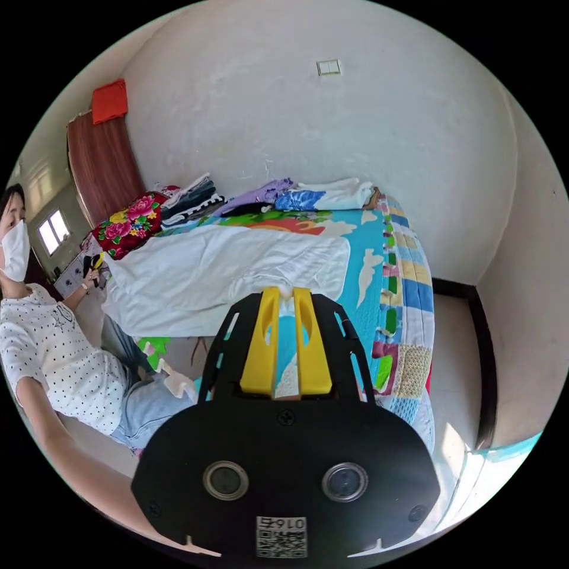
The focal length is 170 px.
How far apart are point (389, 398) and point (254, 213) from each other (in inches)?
40.95

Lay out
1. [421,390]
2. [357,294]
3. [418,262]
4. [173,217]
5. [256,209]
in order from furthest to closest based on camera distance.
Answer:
[173,217] → [256,209] → [418,262] → [357,294] → [421,390]

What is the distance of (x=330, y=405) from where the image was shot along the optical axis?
4.8cm

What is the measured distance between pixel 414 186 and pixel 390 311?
1073 mm

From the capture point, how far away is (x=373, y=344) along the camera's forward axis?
0.270 meters

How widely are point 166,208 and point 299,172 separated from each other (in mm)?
1113

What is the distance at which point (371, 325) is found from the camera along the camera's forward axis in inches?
11.64

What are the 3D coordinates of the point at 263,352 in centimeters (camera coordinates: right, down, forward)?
(-1.1, 2.9, 7.2)

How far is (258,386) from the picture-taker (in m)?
0.059

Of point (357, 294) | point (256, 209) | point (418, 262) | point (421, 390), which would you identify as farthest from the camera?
point (256, 209)

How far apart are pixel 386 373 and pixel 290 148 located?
134.2 centimetres

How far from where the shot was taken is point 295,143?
2.942 ft

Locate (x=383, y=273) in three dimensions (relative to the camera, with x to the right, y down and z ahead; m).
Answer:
(0.245, -0.038, 0.380)

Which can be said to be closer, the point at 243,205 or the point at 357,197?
the point at 357,197

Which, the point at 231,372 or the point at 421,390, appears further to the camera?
the point at 421,390

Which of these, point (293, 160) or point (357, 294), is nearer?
point (357, 294)

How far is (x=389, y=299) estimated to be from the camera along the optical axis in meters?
0.327

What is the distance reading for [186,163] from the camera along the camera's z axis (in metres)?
1.233

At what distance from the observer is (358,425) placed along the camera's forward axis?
0.133ft

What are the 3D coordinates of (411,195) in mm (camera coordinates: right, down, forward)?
(848, -630, 839)

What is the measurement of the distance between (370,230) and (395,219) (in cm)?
24.3

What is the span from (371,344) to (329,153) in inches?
46.36

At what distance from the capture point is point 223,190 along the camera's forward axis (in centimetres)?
137.0
